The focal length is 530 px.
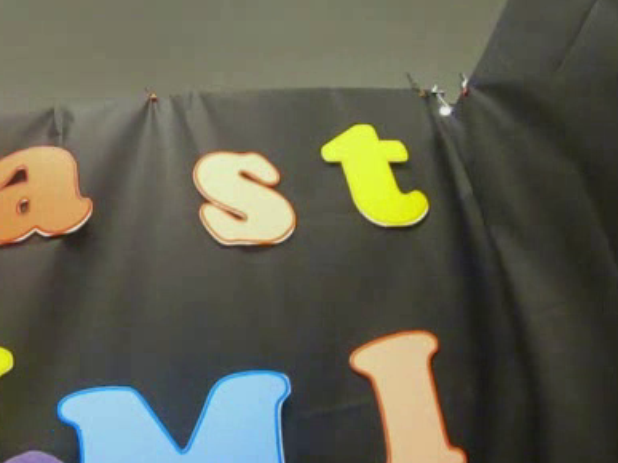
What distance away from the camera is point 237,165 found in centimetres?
99.3

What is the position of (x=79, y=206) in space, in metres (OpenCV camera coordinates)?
(-0.399, -0.053, 0.831)

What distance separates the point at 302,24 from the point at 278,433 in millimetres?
2402

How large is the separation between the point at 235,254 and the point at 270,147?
310 mm

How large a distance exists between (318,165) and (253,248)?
10.90 inches

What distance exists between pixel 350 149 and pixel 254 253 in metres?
0.373

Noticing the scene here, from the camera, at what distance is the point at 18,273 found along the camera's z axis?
717 millimetres

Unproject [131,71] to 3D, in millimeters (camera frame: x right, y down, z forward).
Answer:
(-848, -967, 2476)

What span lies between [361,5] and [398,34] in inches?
12.76

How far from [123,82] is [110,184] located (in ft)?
6.233

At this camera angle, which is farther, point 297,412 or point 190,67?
point 190,67

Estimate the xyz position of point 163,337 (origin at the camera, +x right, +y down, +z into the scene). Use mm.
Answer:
(-211, 179, 726)

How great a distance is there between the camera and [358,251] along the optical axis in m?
0.916

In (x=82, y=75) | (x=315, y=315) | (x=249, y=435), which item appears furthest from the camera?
(x=82, y=75)

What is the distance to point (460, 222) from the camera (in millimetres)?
1002

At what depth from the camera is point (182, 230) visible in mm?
859

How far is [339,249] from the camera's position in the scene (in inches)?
35.75

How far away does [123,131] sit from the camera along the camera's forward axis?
0.996 meters

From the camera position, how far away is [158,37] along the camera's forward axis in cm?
234.7

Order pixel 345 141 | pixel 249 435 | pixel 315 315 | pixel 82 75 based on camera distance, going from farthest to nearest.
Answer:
pixel 82 75
pixel 345 141
pixel 315 315
pixel 249 435

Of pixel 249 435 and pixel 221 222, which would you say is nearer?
pixel 249 435

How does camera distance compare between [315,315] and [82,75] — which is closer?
[315,315]

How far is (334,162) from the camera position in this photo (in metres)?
1.056
